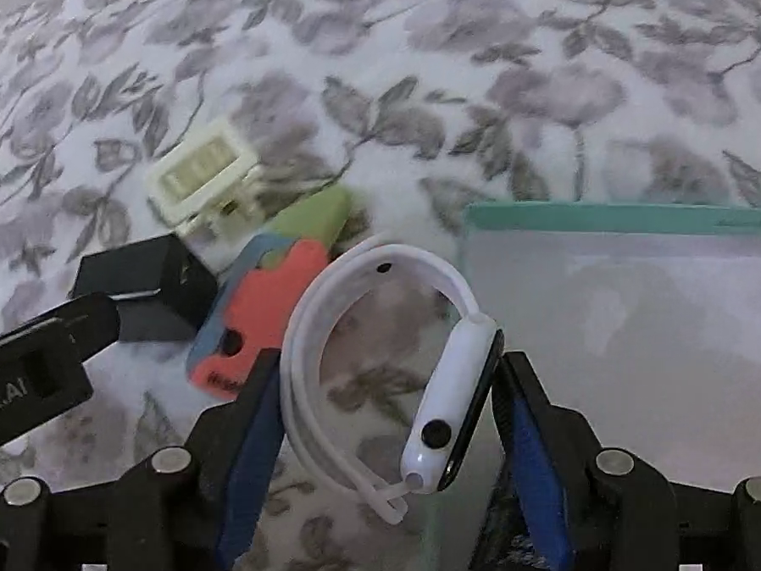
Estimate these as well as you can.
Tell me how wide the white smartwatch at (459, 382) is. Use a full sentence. From the image, the width of the white smartwatch at (459, 382) is estimated at 1.9 inches.
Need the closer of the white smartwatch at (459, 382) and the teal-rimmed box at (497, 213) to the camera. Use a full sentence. Of the white smartwatch at (459, 382) and the teal-rimmed box at (497, 213), nearest the camera position is the white smartwatch.
